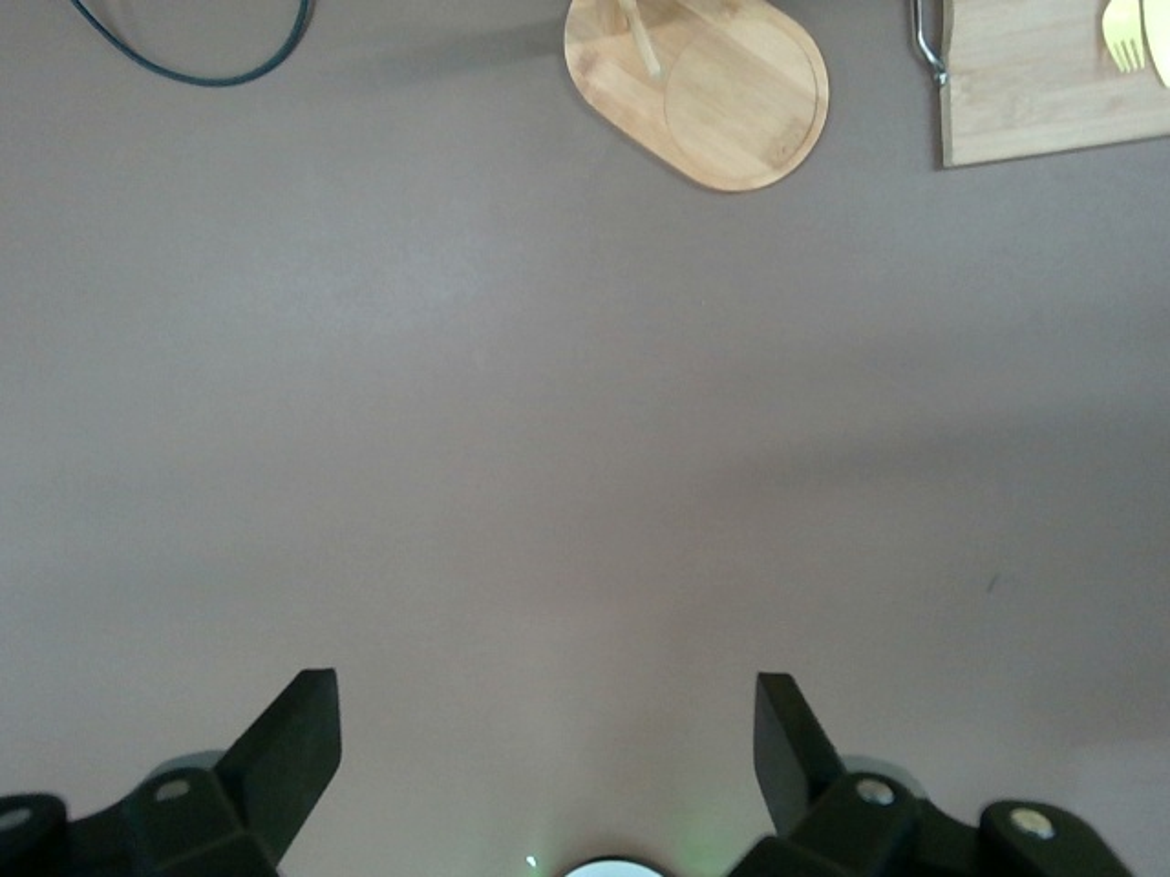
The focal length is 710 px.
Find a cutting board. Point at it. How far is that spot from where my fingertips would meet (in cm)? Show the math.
Where the fingertips would meet: pixel (546, 714), depth ~ 16.4 cm
Cutting board: pixel (733, 114), depth ~ 55.7 cm
Forward = object depth - fingertip depth = 55.7 - 16.4 = 39.3 cm
Right of the fingertips ~ 12.4 cm
Down from the fingertips ~ -32.5 cm
Distance = sqrt(forward**2 + right**2 + down**2) = sqrt(39.3**2 + 12.4**2 + (-32.5)**2) = 52.5 cm
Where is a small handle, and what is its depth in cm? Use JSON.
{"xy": [936, 64], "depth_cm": 54.2}
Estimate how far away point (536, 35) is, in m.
0.562
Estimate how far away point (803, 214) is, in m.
0.577
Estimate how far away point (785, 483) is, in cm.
62.1
